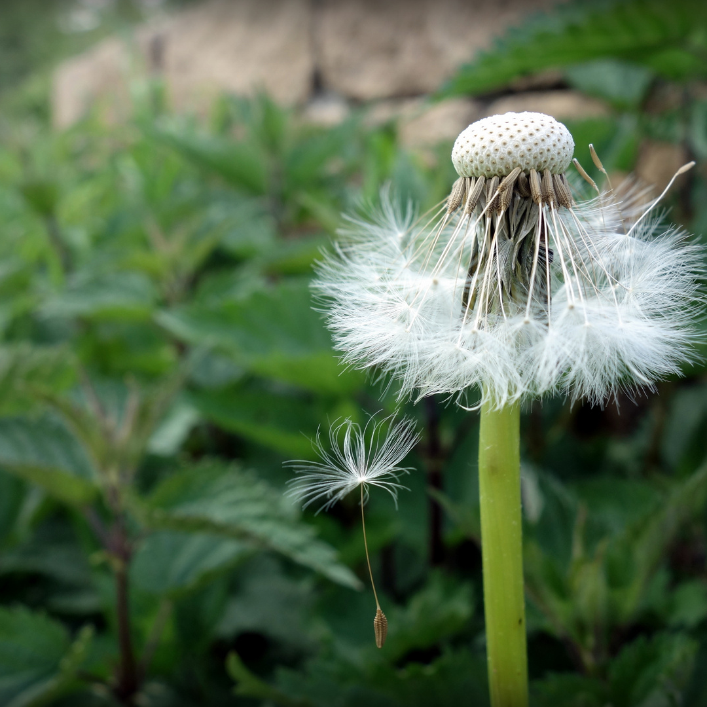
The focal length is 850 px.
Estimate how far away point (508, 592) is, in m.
0.09
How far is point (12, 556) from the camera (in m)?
0.20
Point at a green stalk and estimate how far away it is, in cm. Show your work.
Position in the image: (503, 554)
Opposite edges: (496, 410), (508, 705)
Apparent span = √((508 - 496)² + (705 - 410)²) = 295 px
True span ≈ 3.2 cm
Depth = focal length × true span / apparent span = 850 × 3.2 / 295 = 9.2 cm
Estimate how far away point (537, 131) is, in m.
0.09
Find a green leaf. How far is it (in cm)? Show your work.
Position in the image: (239, 516)
Opposite edges: (159, 484), (359, 582)
Apparent span = √((359 - 159)² + (582 - 484)²) = 223 px
True span ≈ 3.9 cm
Depth = focal length × true span / apparent span = 850 × 3.9 / 223 = 14.9 cm
